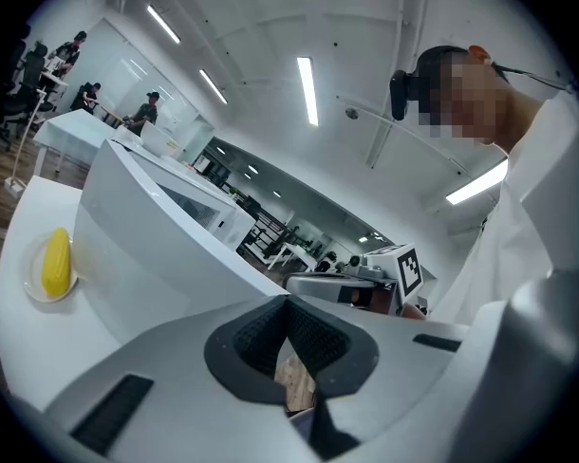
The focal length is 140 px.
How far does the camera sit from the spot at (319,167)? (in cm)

Roughly 332.3 centimetres.

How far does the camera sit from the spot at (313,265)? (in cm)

Roughly 309.6 centimetres.

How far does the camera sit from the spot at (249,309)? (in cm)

Roughly 8.1 centimetres.

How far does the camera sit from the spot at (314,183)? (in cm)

Roughly 337.2 centimetres.

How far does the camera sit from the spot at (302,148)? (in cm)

Roughly 341.8 centimetres.

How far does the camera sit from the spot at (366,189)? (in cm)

Roughly 303.3 centimetres.

